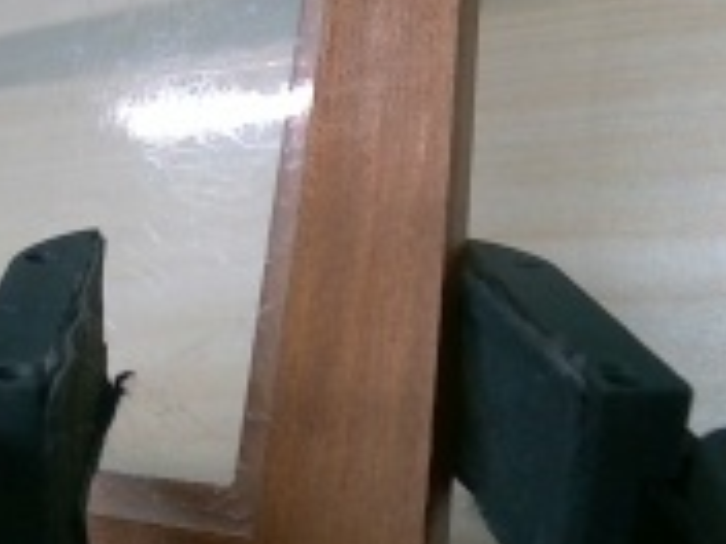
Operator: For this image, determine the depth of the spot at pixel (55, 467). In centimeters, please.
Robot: 7.2 centimeters
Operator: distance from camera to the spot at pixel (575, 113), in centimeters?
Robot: 17.3 centimeters
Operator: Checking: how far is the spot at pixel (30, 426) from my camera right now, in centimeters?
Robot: 7.0 centimeters
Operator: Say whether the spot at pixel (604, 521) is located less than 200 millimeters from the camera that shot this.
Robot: Yes
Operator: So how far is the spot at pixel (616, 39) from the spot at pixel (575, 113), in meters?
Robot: 0.018 meters
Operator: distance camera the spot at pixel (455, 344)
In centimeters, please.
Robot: 9.6 centimeters
